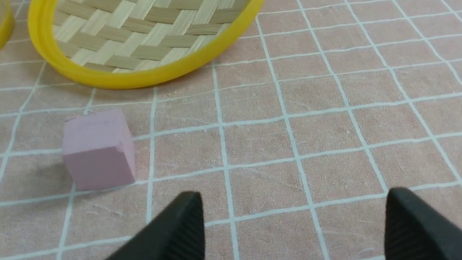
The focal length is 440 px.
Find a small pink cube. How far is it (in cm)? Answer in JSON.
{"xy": [98, 149], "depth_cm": 25.6}
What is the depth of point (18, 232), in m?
0.255
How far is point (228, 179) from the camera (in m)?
0.280
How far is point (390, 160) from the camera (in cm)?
28.8
